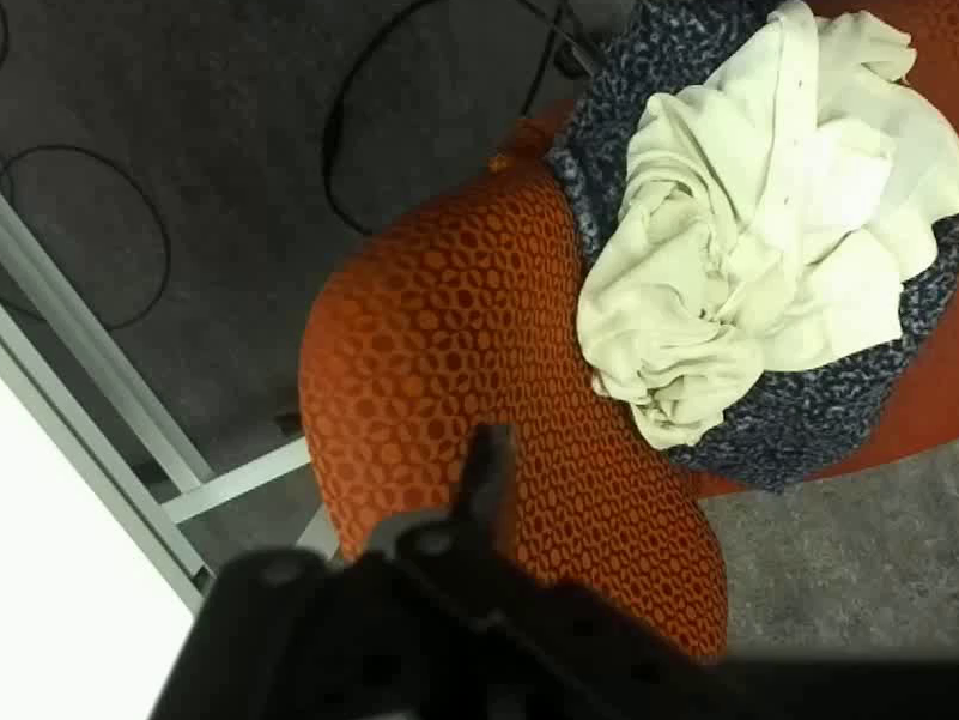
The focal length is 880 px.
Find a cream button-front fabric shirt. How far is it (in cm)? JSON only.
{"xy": [799, 173], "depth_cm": 69.6}
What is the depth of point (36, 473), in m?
0.76
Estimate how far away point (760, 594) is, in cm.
167.3
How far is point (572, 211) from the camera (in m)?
0.69
